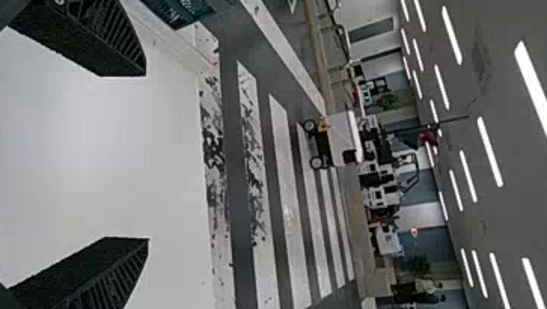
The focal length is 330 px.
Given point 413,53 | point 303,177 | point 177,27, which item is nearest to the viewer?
point 177,27

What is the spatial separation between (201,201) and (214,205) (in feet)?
4.955

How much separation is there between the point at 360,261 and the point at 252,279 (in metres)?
4.604

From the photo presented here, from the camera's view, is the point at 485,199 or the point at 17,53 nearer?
the point at 17,53

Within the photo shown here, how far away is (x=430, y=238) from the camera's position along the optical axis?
44.291ft

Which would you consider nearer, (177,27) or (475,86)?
(177,27)

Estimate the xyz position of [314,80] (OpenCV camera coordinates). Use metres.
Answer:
(0.790, -1.446, 6.429)

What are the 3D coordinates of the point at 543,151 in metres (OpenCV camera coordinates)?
(3.078, -0.035, 3.781)

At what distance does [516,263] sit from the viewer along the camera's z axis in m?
5.669

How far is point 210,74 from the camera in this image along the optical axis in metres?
2.435

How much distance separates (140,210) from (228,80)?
232.9cm

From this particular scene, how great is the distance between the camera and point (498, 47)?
4.425 metres

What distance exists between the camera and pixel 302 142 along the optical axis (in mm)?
4548

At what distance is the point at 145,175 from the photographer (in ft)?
1.679

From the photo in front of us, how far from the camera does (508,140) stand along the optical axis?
478.5cm

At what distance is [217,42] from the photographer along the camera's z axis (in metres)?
2.668

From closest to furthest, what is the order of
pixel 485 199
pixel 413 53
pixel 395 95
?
pixel 485 199 → pixel 413 53 → pixel 395 95

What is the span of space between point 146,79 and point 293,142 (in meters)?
3.584

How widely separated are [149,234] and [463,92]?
24.585ft

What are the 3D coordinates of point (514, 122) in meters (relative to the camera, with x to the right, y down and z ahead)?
(3.227, -0.425, 4.428)

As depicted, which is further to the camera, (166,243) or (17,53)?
(166,243)

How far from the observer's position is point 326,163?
15.425ft

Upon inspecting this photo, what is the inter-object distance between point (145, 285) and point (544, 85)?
4.301 meters
